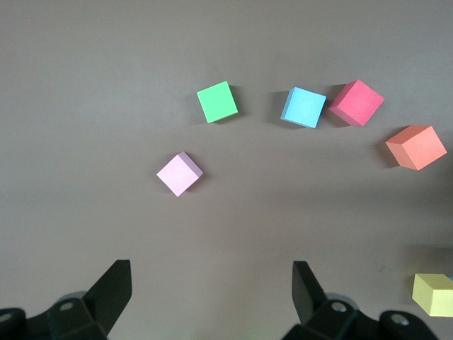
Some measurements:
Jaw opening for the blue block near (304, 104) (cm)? around 6.5 cm
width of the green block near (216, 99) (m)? around 0.059 m
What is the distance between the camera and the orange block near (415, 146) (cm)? around 50.4 cm
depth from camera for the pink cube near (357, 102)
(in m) around 0.497 m
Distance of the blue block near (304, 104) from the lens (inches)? around 19.8 in
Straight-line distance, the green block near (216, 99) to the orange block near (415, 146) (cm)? around 38.0 cm
